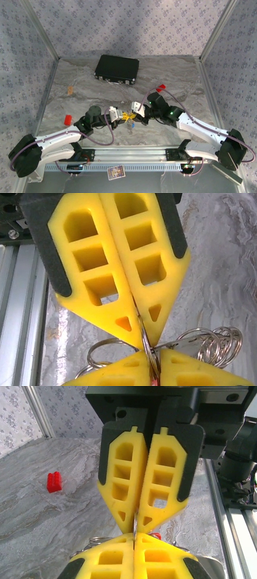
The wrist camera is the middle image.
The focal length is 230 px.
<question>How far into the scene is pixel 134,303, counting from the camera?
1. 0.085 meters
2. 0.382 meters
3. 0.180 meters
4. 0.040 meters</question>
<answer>1.</answer>
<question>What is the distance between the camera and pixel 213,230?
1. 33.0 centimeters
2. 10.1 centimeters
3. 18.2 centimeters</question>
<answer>1.</answer>
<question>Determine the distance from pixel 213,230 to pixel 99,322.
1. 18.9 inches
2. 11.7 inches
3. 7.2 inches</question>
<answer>2.</answer>
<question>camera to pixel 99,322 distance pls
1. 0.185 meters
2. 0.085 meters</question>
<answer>2.</answer>
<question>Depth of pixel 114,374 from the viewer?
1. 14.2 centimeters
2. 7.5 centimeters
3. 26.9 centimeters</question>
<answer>2.</answer>
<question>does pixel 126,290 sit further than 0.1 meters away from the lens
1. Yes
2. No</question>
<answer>2.</answer>
